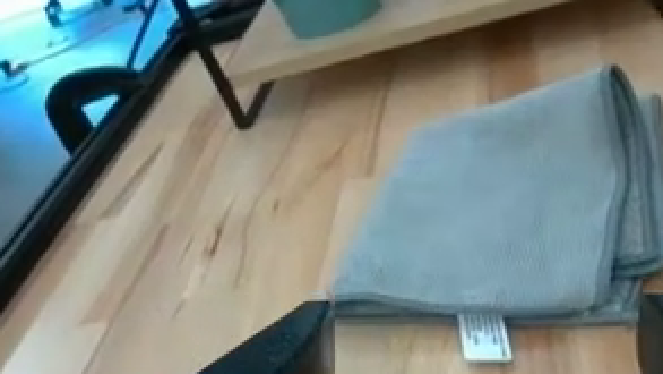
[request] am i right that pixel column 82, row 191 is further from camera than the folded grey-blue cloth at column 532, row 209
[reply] yes
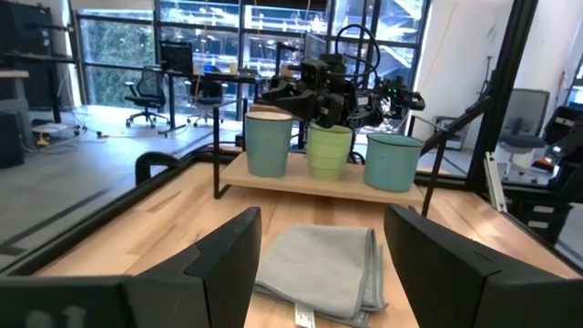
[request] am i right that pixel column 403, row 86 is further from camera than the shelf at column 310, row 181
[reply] yes
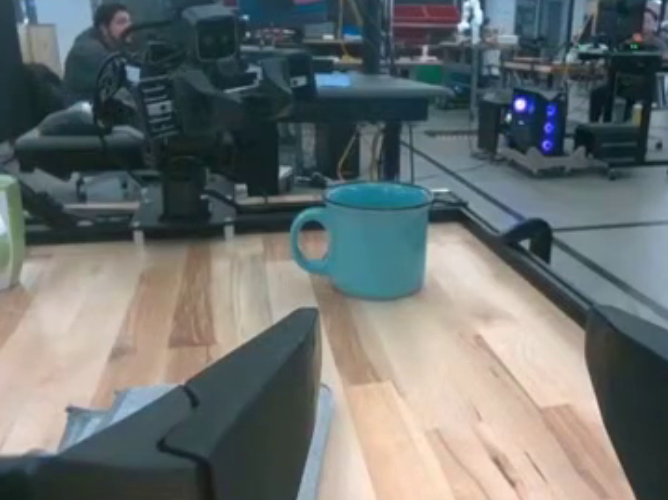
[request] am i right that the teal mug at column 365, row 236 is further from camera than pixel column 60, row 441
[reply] yes
